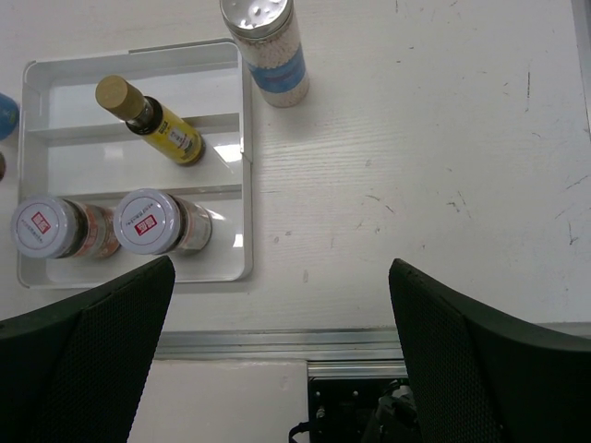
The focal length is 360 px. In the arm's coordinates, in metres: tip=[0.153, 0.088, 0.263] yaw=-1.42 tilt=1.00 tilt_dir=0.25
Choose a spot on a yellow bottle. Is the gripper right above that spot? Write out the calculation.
Yellow bottle: at (144, 115)
Going straight down, the gripper lands at: (323, 267)
Offset right in the image ≈ -0.147 m
Offset up in the image ≈ 0.127 m
Image right, in the arm's axes = (cos(yaw), sin(yaw)) = (cos(-1.42), sin(-1.42)) = (0.150, -0.989)
Image up, in the arm's axes = (-sin(yaw), cos(yaw)) = (0.989, 0.150)
Move = offset right × image right + offset up × image up = -0.147 × (0.150, -0.989) + 0.127 × (0.989, 0.150) = (0.104, 0.164) m
Target = tip + move = (0.153, 0.088) + (0.104, 0.164) = (0.257, 0.252) m
Distance to move = √(0.104² + 0.164²) = 0.194 m
Lined up (within 0.02 m)? 0.194 ≥ 0.02, so no
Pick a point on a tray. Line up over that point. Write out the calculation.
Tray: at (80, 156)
Going straight down, the gripper lands at: (323, 267)
Offset right in the image ≈ -0.301 m
Offset up in the image ≈ 0.132 m
Image right, in the arm's axes = (cos(yaw), sin(yaw)) = (cos(-1.42), sin(-1.42)) = (0.150, -0.989)
Image up, in the arm's axes = (-sin(yaw), cos(yaw)) = (0.989, 0.150)
Move = offset right × image right + offset up × image up = -0.301 × (0.150, -0.989) + 0.132 × (0.989, 0.150) = (0.085, 0.317) m
Target = tip + move = (0.153, 0.088) + (0.085, 0.317) = (0.238, 0.405) m
Distance to move = √(0.085² + 0.317²) = 0.328 m
Lined up already (within 0.02 m)? 0.328 ≥ 0.02, so no
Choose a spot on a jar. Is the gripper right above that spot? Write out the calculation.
Jar: at (157, 223)
Going straight down, the gripper lands at: (323, 267)
Offset right in the image ≈ -0.142 m
Offset up in the image ≈ 0.037 m
Image right, in the arm's axes = (cos(yaw), sin(yaw)) = (cos(-1.42), sin(-1.42)) = (0.150, -0.989)
Image up, in the arm's axes = (-sin(yaw), cos(yaw)) = (0.989, 0.150)
Move = offset right × image right + offset up × image up = -0.142 × (0.150, -0.989) + 0.037 × (0.989, 0.150) = (0.015, 0.146) m
Target = tip + move = (0.153, 0.088) + (0.015, 0.146) = (0.168, 0.234) m
Distance to move = √(0.015² + 0.146²) = 0.147 m
Lined up (within 0.02 m)? 0.147 ≥ 0.02, so no
